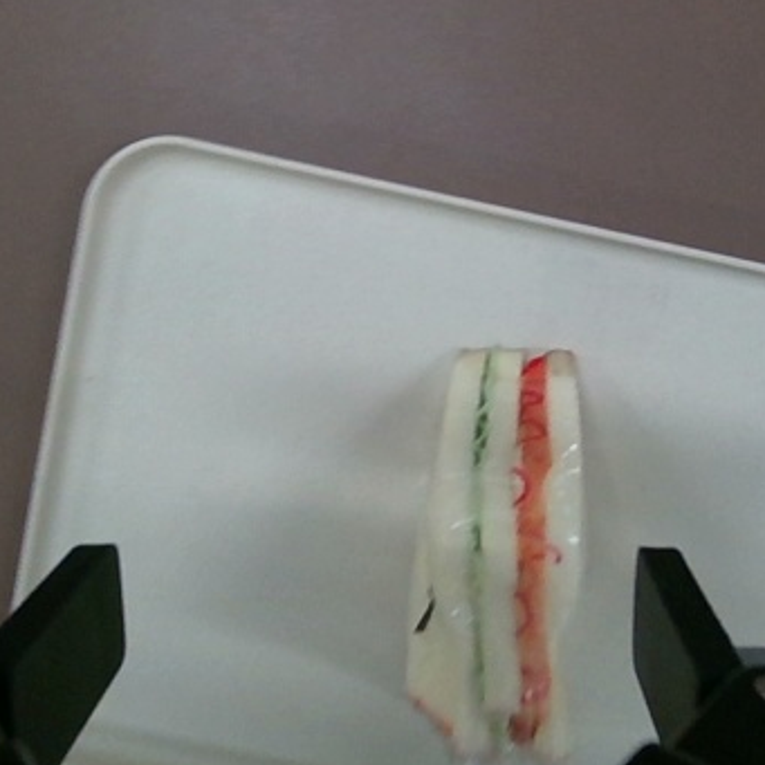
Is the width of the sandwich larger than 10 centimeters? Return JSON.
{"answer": false}
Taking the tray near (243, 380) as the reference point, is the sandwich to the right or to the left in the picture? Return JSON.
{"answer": "right"}
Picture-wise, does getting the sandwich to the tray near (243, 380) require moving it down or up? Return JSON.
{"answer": "up"}
